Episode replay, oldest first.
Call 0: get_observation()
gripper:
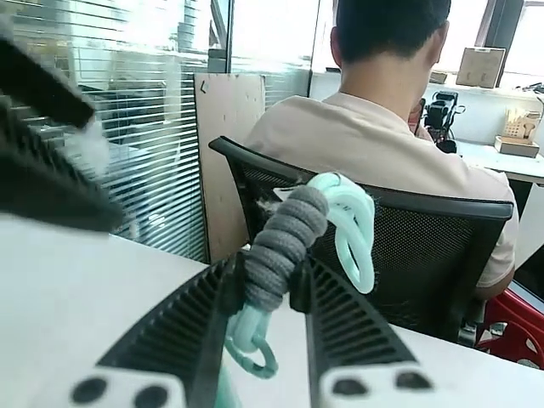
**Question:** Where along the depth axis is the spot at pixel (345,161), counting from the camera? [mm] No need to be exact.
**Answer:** 605 millimetres.

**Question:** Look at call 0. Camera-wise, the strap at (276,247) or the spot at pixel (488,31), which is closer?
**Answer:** The strap at (276,247), it seems.

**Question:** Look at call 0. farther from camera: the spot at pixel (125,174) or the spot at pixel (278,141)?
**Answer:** It's the spot at pixel (125,174).

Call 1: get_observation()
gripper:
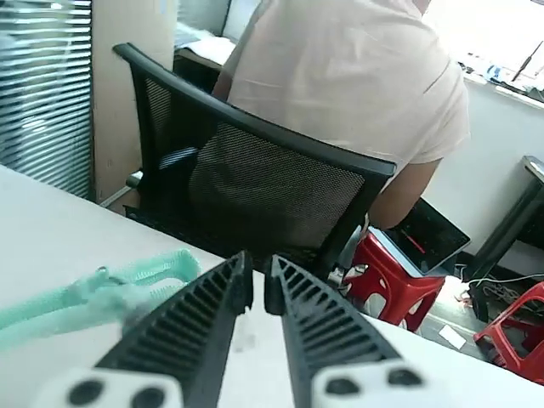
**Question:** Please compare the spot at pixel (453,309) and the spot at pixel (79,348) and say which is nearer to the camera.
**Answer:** I'd say the spot at pixel (79,348).

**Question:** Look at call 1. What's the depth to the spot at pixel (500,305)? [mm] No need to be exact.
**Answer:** Roughly 2142 millimetres from the viewpoint.

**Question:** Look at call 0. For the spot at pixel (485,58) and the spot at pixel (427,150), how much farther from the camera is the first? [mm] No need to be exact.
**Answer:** Around 1811 millimetres deeper.

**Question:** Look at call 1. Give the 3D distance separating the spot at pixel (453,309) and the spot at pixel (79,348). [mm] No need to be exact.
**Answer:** About 1968 millimetres, straight-line.

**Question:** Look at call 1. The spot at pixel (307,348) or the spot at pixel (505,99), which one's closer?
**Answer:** The spot at pixel (307,348), by the look of it.

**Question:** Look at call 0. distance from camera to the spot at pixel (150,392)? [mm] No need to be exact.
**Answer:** Depth: 71 millimetres.

